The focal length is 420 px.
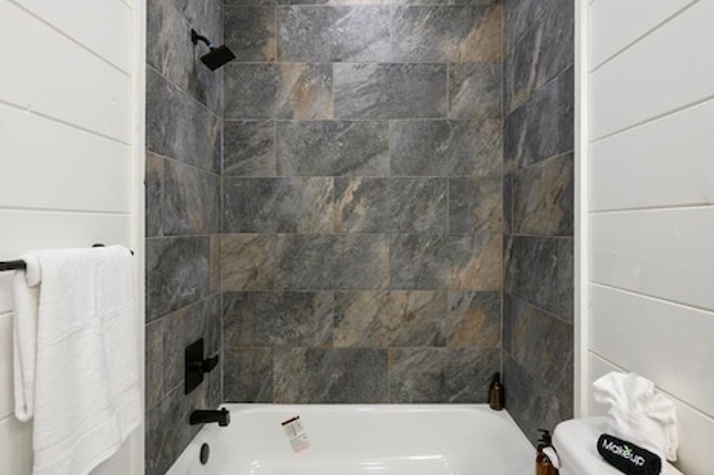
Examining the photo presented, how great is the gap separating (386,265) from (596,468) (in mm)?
1420

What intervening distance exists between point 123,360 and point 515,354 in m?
1.60

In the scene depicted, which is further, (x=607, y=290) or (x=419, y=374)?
(x=419, y=374)

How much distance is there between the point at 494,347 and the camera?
2.20 meters

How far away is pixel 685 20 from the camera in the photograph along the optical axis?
2.88ft

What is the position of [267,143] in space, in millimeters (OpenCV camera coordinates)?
(-464, -491, 2200)

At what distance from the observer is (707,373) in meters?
0.83

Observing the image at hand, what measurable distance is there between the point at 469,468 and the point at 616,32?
6.29 ft

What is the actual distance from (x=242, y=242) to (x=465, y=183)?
1193mm

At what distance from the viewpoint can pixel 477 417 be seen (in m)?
2.13

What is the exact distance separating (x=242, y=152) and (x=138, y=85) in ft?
2.78

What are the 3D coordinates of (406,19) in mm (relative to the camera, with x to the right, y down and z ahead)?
(259, -1133, 2175)

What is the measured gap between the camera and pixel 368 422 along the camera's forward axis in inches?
86.0

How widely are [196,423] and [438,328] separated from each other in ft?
3.98

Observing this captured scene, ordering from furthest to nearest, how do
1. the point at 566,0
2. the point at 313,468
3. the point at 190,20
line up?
the point at 313,468
the point at 190,20
the point at 566,0

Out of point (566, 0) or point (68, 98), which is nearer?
point (68, 98)

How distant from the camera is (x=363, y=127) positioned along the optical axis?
218 cm

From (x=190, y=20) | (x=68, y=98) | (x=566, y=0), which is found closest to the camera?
(x=68, y=98)

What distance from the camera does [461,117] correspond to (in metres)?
2.18

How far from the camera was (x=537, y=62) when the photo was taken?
169 cm

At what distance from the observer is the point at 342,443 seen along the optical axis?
2.19 meters

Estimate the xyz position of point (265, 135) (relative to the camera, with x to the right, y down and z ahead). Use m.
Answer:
(-0.47, -0.53, 2.20)
